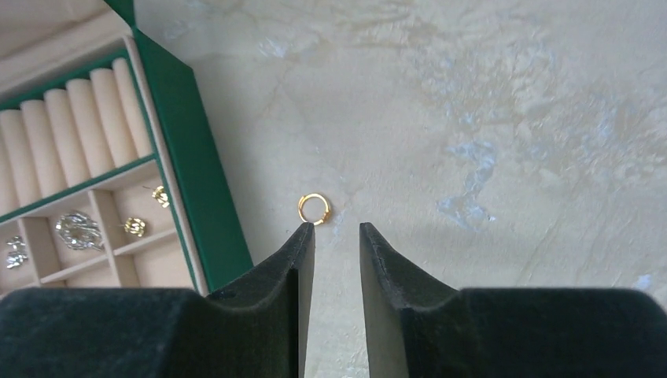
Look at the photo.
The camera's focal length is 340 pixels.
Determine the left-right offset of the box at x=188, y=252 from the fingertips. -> 8.0 cm left
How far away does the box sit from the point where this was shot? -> 18.2 cm
